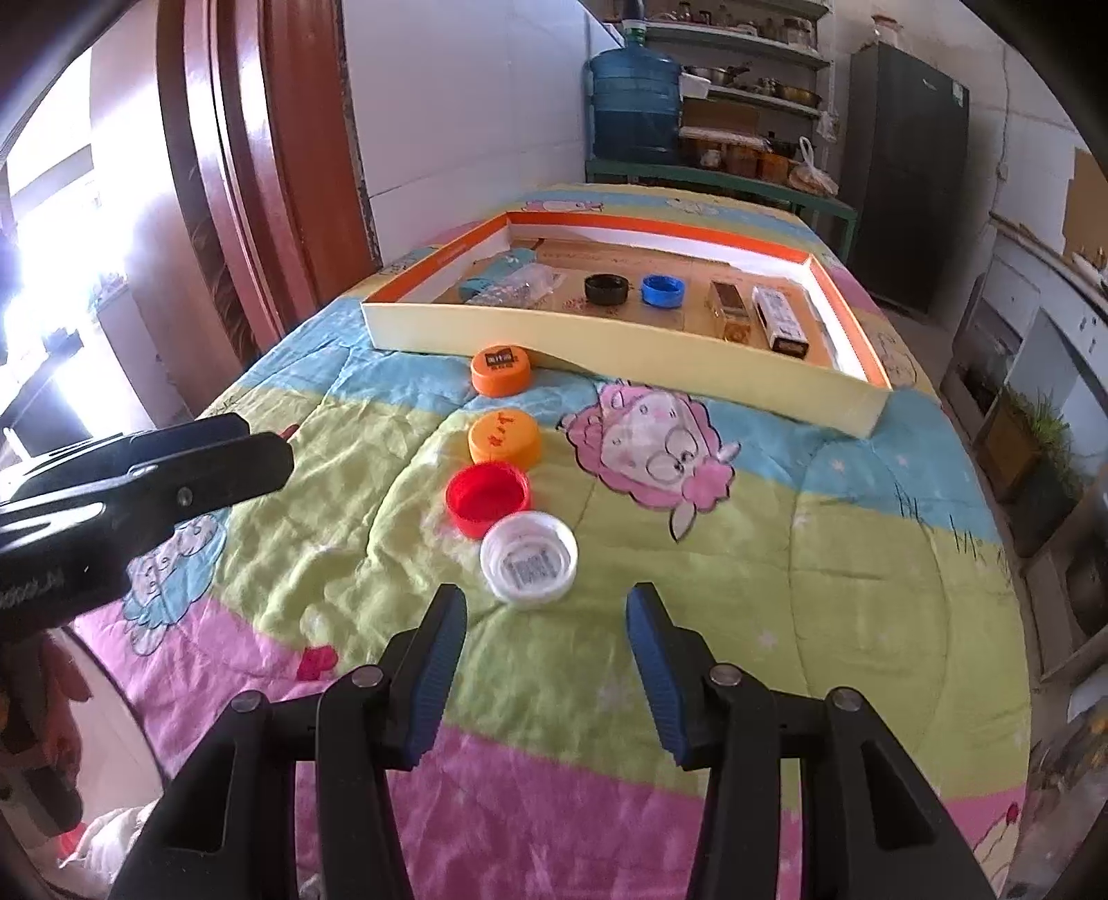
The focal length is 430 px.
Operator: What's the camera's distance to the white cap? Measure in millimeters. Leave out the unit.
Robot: 138
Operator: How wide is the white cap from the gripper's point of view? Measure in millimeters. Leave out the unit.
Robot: 31
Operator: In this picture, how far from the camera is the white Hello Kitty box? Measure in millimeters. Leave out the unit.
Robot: 216
